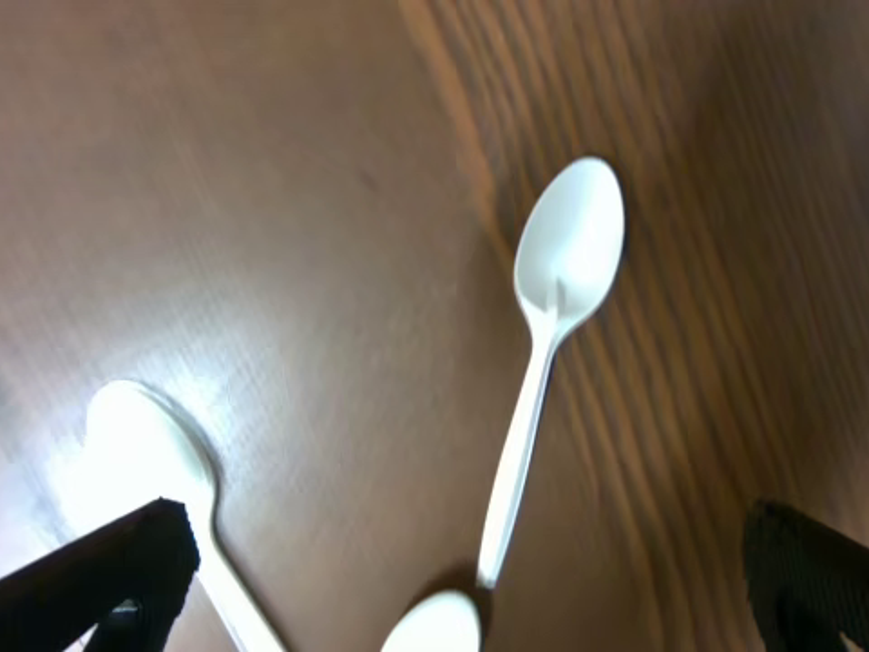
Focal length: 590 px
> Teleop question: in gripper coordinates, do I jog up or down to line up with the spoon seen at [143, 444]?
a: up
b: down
b
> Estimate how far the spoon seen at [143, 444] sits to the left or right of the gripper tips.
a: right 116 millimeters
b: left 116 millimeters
b
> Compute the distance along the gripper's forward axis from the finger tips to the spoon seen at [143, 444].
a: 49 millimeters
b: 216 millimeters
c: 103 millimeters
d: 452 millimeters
c
